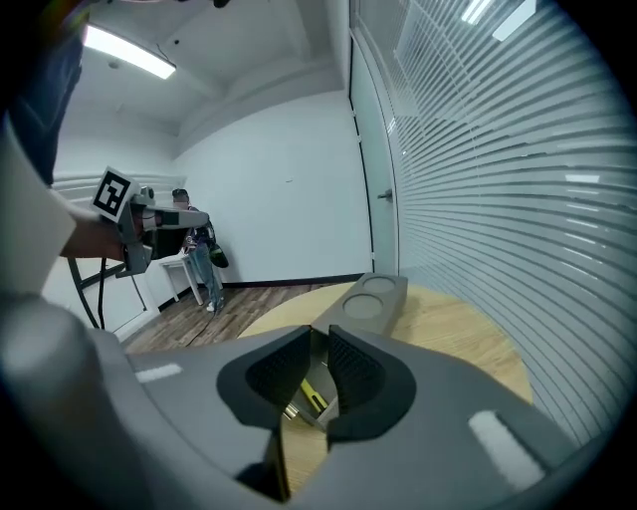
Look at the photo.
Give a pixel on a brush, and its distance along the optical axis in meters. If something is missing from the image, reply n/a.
n/a

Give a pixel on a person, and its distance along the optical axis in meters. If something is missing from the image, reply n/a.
x=199, y=259, 1.55 meters

